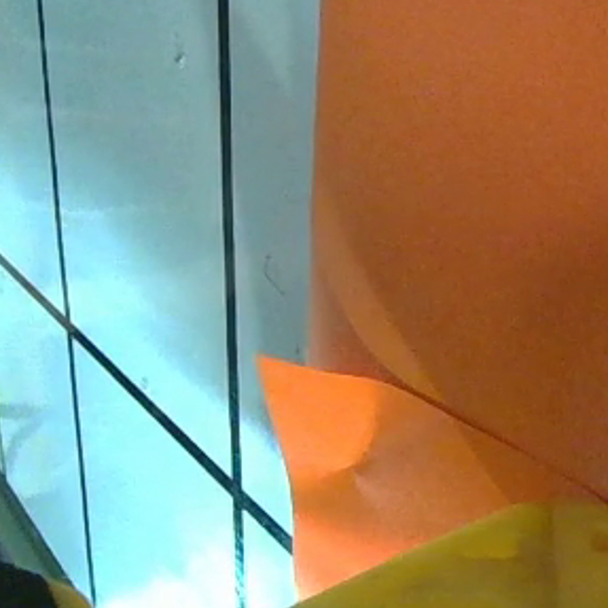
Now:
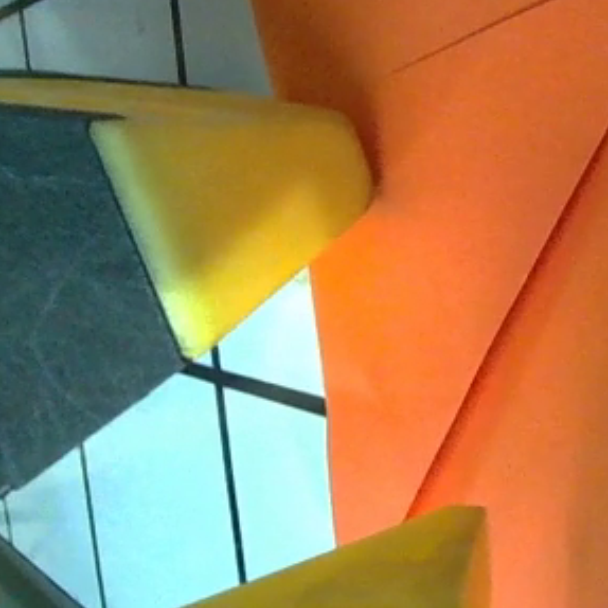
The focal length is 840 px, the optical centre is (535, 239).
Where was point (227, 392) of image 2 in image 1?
[252, 520]
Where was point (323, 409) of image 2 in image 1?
out of view
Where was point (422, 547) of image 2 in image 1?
on the gripper
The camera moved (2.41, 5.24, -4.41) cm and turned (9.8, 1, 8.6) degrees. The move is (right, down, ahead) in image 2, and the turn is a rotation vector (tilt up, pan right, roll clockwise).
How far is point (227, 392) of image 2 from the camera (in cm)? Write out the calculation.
In image 1: (252, 520)
Lens distortion: small
With the camera's turn undone = (252, 520) rotated by (-9.8, -1, -8.6) degrees = (272, 739)
Shift in y = 739 - 392 = 347 px
Pixels from centre = 739 - 239 = 500 px
Depth = (focal length · move down - pixels from centre · move ahead) / shift = (840 · 5.24 - 500 · (-4.41)) / 347 = (4401.6 - (-2205)) / 347 = 6606.6 / 347 = 19.0 cm
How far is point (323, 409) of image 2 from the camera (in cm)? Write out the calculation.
In image 1: out of view, so can't triangulate
Depth by eye ≈ 16.3 cm
